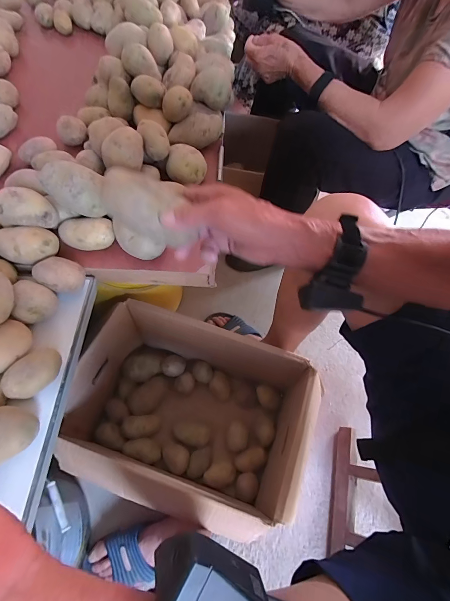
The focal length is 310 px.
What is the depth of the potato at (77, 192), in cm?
45.5
